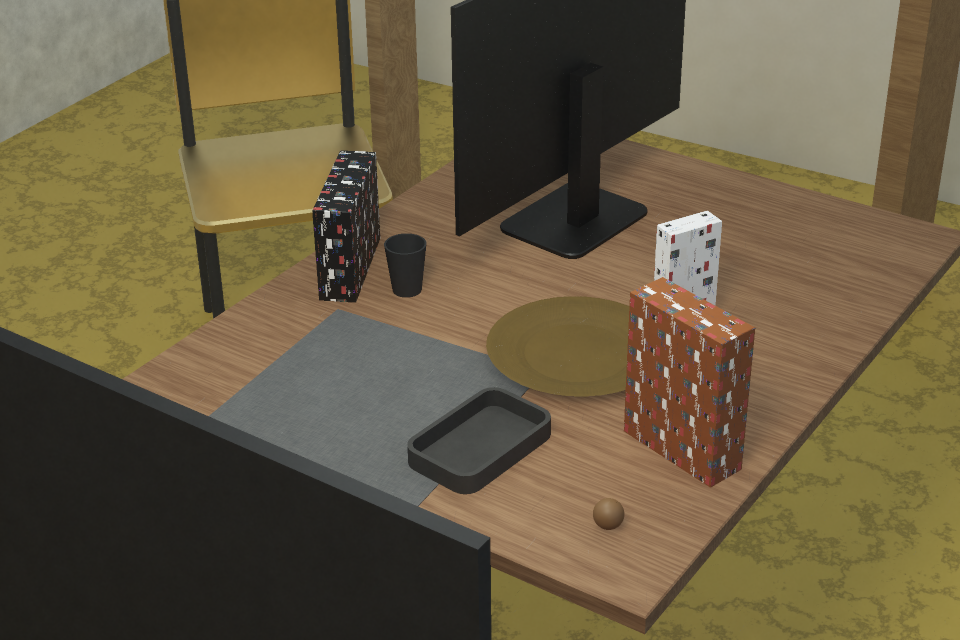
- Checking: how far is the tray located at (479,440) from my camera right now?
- Its depth is about 7.1 ft.
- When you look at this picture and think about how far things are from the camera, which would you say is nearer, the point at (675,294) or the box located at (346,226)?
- The point at (675,294) is closest.
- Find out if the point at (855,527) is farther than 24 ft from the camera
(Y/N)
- N
